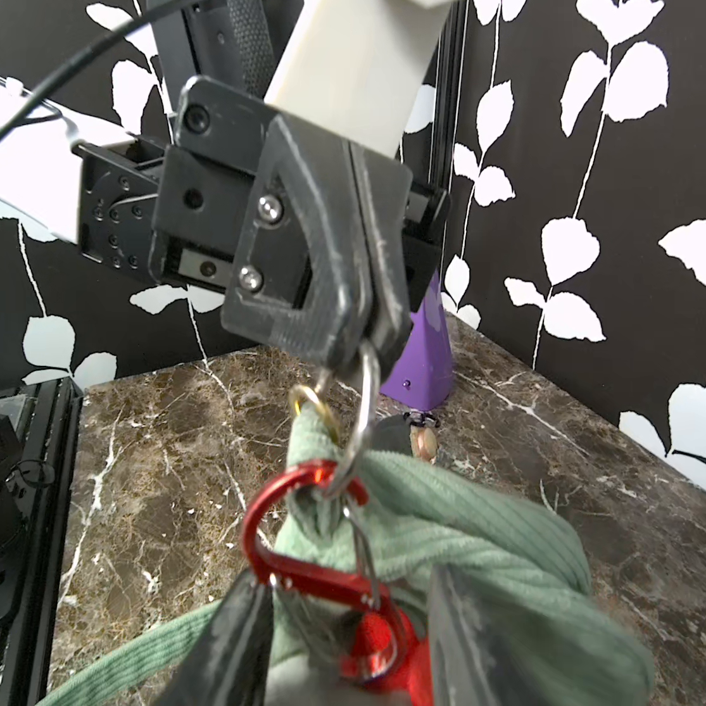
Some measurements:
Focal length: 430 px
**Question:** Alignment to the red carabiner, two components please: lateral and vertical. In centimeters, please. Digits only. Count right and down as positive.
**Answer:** -1.3, -1.0

